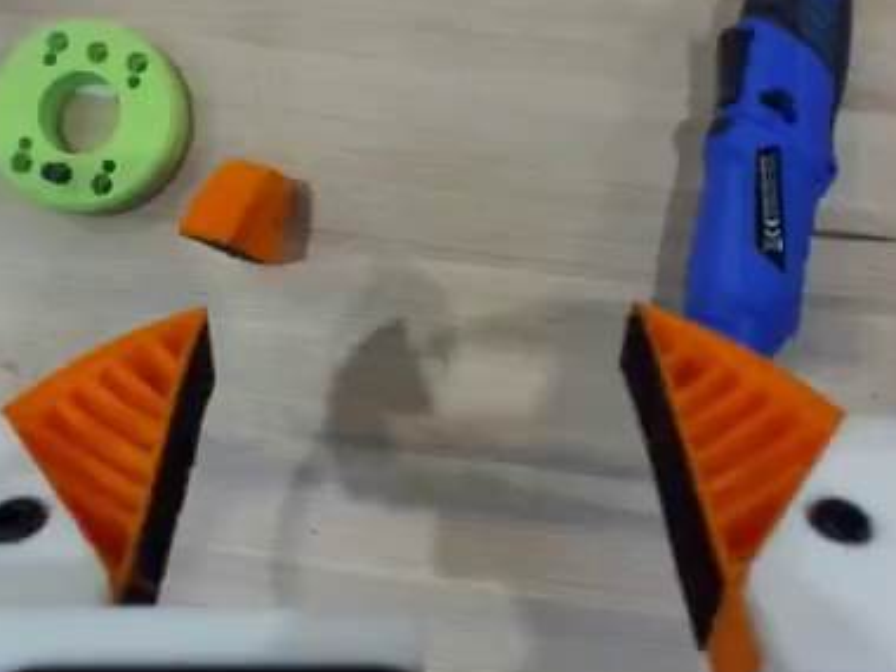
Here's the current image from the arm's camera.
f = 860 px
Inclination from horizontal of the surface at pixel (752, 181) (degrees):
22°
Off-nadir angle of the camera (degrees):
1°
